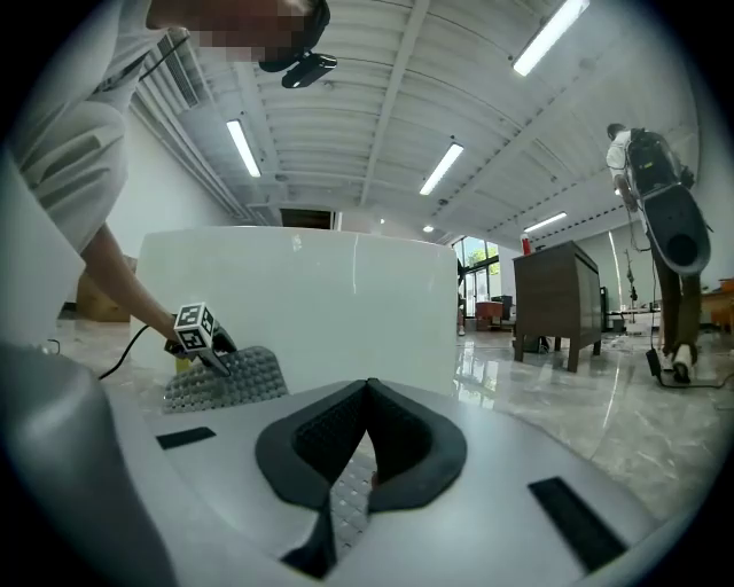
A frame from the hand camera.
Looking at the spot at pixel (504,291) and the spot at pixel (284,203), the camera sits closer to the spot at pixel (284,203).
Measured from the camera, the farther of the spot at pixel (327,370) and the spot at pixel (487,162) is the spot at pixel (487,162).
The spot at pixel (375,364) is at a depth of 1.7 ft.
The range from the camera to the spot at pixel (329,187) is 10.3 ft.
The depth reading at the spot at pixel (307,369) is 1.6 ft.
